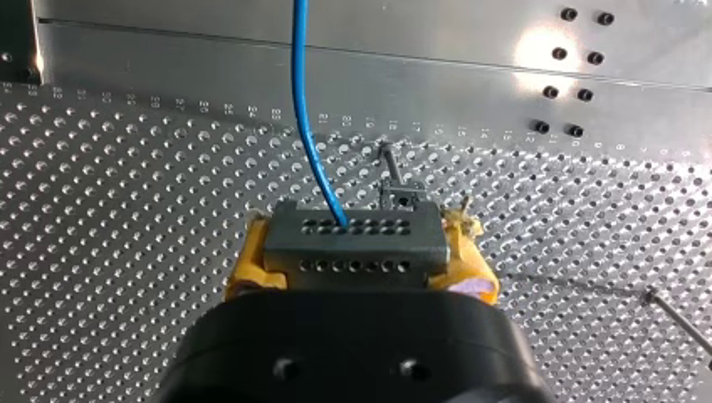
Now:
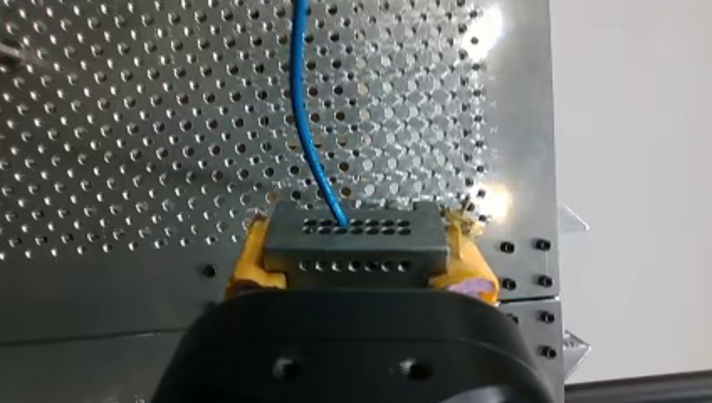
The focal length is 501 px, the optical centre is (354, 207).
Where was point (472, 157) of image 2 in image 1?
out of view
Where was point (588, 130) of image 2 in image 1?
out of view
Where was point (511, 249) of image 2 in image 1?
out of view
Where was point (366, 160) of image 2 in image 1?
out of view
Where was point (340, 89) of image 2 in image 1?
out of view
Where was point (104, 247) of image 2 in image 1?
out of view
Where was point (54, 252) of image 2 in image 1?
out of view
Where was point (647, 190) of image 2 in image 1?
out of view
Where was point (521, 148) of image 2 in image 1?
out of view
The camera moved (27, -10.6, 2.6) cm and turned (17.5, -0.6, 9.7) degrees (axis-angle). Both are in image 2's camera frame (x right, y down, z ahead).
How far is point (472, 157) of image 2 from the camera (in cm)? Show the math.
Same point in image 1: out of view, so can't triangulate
Depth ≈ 40.8 cm
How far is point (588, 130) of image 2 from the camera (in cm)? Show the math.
Same point in image 1: out of view, so can't triangulate
Depth ≈ 43.6 cm
